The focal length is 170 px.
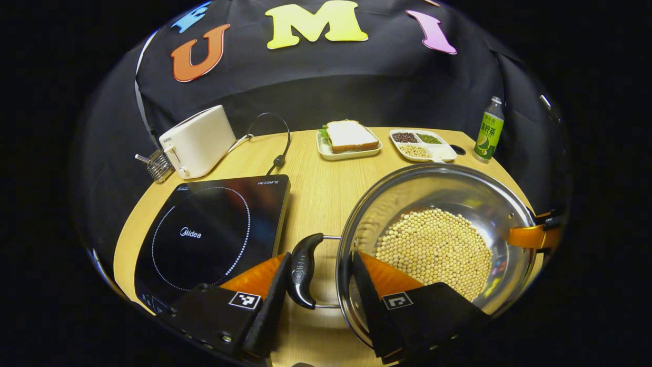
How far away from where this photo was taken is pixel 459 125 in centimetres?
49.8

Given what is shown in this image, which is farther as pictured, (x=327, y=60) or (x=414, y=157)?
(x=327, y=60)

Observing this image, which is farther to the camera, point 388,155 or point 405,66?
point 405,66

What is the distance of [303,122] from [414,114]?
423 mm

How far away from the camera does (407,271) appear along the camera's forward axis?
0.15 metres

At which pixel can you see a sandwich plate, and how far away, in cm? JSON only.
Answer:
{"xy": [349, 138], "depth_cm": 35.4}

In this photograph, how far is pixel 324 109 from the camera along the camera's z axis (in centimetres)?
53.2

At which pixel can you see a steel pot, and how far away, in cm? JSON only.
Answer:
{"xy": [438, 184], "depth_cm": 20.4}

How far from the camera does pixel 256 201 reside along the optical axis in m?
0.21

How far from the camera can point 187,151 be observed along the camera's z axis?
29.6cm

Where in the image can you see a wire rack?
(157, 166)

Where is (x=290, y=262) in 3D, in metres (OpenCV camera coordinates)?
(-0.030, 0.074, 0.124)

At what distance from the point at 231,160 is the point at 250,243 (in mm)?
343

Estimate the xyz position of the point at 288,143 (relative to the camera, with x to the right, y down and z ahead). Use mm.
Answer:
(-101, -124, 438)

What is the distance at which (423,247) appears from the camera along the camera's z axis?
0.572ft

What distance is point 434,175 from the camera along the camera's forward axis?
0.20m

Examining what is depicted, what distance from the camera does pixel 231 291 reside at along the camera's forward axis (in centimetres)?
6.4

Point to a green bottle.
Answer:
[489,129]

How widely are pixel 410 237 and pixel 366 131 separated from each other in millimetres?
292

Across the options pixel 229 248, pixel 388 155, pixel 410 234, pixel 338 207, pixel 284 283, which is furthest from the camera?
pixel 388 155

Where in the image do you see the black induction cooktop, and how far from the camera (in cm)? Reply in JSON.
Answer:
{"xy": [212, 229], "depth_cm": 17.5}

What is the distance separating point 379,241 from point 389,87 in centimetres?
56.0

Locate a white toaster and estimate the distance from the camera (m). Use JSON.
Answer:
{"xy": [196, 139], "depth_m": 0.307}
